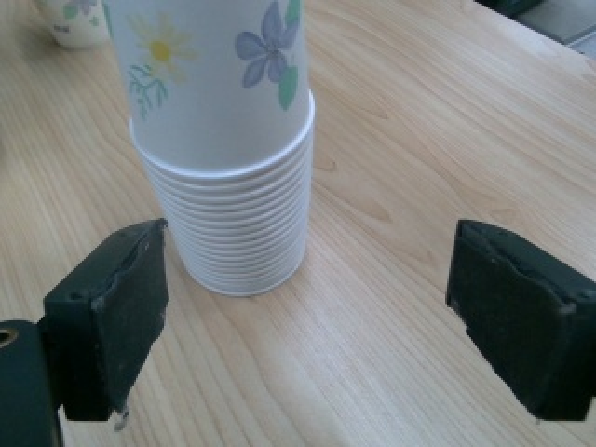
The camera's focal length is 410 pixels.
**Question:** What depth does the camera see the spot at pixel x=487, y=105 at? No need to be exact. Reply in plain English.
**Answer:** The depth is 12 inches.

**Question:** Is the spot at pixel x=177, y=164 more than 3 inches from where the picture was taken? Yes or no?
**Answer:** yes

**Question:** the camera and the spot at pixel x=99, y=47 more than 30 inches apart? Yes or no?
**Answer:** no

